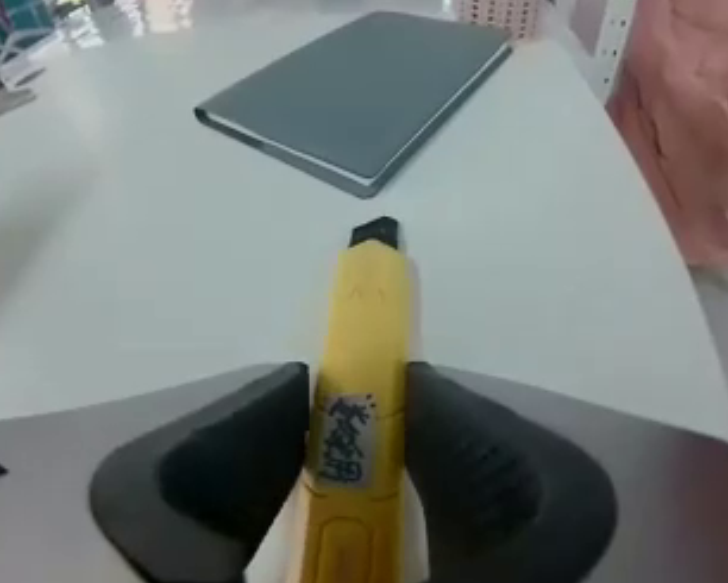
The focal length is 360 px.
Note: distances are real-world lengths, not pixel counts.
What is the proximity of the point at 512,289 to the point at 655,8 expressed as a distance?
1.127 m

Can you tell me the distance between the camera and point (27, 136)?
0.881 feet

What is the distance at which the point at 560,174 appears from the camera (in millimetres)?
186

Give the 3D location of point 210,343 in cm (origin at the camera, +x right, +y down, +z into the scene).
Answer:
(-6.4, 2.4, 14.9)

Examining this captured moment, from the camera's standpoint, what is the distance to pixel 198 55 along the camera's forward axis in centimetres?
32.7

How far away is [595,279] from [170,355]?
0.189m

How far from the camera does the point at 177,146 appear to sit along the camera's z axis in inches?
8.97

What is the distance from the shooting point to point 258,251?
0.173 meters

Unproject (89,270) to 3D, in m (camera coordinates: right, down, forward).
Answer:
(-0.152, -0.004, 0.174)

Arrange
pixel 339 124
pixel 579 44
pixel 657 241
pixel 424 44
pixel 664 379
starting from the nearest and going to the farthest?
pixel 664 379 → pixel 657 241 → pixel 339 124 → pixel 424 44 → pixel 579 44

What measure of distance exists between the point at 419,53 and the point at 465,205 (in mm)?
167

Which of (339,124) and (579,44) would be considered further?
(579,44)

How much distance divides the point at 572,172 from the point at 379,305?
0.150 m

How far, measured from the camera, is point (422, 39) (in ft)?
0.870

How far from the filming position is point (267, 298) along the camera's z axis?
159mm

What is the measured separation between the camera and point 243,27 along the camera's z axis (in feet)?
1.233

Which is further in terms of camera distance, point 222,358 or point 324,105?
point 324,105

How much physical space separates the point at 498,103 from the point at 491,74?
0.045 m

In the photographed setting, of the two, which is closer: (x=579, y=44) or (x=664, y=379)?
(x=664, y=379)

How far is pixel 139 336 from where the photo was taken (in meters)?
0.152

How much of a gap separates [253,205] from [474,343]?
0.432ft

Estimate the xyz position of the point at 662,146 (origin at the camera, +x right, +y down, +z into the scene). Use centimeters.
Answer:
(72.7, -30.1, 68.1)

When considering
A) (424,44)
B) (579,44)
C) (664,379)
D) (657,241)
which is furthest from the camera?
(579,44)
